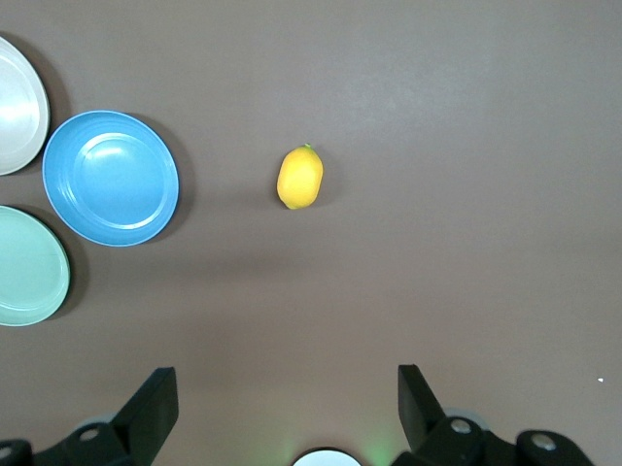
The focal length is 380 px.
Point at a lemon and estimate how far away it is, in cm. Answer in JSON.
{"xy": [299, 177], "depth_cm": 50.5}
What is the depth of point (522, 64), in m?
0.52
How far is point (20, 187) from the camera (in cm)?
57.4
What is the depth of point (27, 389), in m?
0.66
